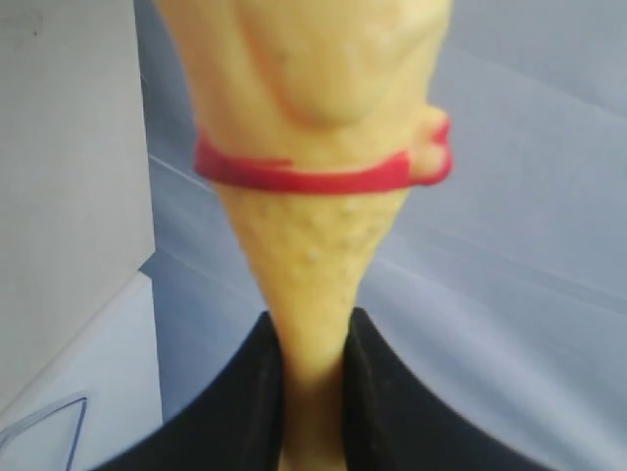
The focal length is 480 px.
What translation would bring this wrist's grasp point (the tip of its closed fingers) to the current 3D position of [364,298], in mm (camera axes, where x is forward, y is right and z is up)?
(531, 72, -81)

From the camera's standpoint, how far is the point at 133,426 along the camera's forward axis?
925 mm

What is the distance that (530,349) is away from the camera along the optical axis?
568mm

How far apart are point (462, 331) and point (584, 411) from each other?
16.8cm

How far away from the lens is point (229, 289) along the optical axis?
0.819 metres

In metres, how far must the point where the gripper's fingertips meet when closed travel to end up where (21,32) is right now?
0.306

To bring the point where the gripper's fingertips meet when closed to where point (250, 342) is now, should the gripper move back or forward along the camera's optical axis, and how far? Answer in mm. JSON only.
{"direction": "back", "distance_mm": 22}

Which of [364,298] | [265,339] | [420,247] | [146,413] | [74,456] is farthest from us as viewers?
[146,413]

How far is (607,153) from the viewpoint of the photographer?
406 mm

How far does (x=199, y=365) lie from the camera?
3.397ft

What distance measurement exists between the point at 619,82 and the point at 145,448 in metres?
0.423

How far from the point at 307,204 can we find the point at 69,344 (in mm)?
579

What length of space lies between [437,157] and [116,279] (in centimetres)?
58.8

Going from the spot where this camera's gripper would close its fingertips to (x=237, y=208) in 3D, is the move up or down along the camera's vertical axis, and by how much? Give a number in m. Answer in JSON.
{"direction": "up", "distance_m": 0.033}

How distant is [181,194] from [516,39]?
0.508m

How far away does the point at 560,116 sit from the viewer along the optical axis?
406 mm

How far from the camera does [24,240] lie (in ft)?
1.342

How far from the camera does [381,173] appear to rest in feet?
0.236

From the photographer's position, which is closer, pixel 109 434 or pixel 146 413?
pixel 109 434

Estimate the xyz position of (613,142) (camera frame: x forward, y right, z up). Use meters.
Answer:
(0.399, 0.247, 0.059)

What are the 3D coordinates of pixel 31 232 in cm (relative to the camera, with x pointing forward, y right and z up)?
(41.3, -23.7, -1.5)

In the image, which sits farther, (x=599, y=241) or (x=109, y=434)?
(x=109, y=434)

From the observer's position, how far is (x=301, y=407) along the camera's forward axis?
97 millimetres

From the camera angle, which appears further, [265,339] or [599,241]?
[599,241]

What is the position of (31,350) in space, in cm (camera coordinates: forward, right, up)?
(49.6, -28.5, -13.8)

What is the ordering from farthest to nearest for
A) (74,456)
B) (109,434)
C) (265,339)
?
1. (109,434)
2. (74,456)
3. (265,339)

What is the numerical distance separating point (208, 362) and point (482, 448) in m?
1.016
